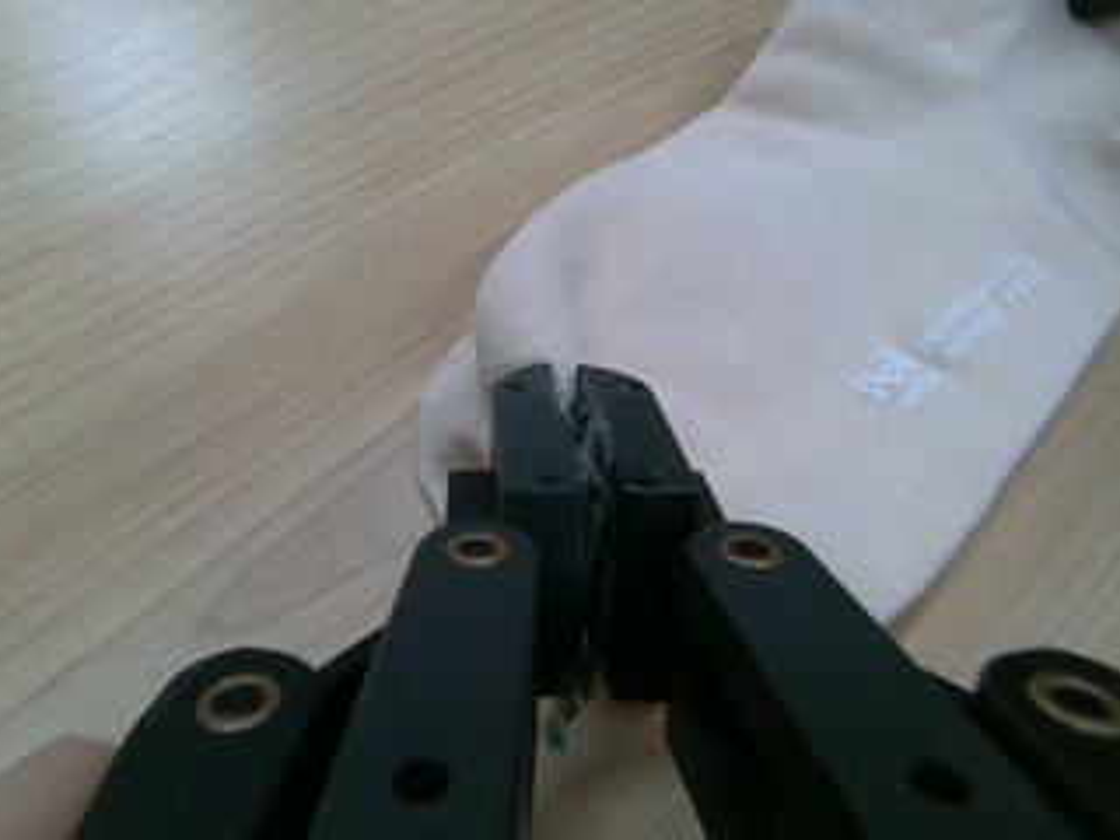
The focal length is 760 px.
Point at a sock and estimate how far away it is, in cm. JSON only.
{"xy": [852, 267], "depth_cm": 13.7}
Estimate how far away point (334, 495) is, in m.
0.117
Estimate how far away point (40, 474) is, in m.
0.115
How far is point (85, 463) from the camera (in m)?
0.116
